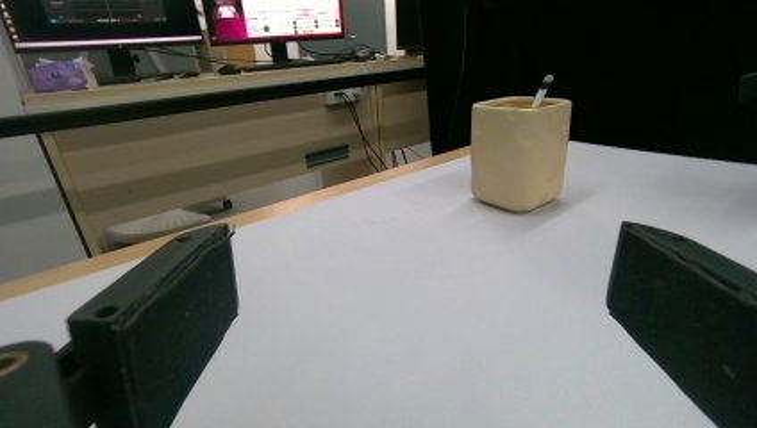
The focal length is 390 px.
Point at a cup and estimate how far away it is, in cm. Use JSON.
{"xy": [518, 131], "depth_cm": 37.3}
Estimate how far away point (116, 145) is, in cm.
122.7
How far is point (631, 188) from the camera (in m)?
0.455
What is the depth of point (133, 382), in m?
0.057
